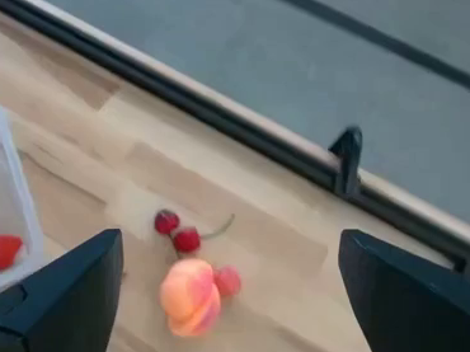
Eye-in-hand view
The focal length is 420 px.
Would a person facing the camera need to reach to their left to get the red strawberry located at (x=0, y=250)? Format: JSON
Answer:
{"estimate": "no"}
To tow the red strawberry located at (x=0, y=250) farther from the pink-orange round fruit located at (x=188, y=295), which way should the robot drag it, right or left? Format: JSON
Answer:
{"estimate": "left"}
